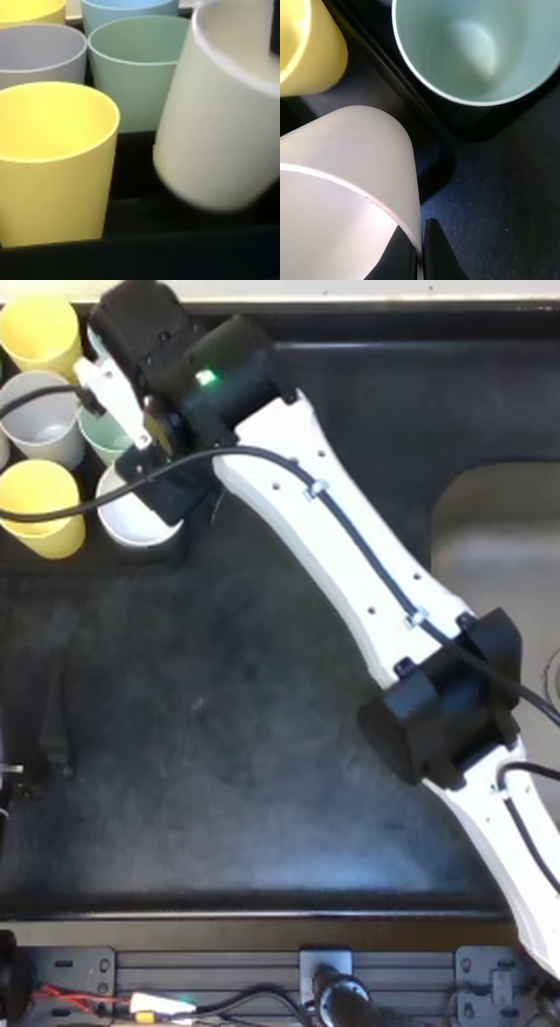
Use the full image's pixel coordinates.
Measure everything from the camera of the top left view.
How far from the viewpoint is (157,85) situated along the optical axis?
1.217 feet

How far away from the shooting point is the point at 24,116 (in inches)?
13.14

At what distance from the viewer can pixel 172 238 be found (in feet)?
0.951

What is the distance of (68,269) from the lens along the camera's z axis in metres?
0.288

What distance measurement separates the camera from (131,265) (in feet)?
0.968

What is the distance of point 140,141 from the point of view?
14.25 inches

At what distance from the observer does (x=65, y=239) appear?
297 millimetres

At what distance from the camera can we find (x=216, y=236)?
11.59 inches

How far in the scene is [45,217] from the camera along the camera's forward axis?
285mm
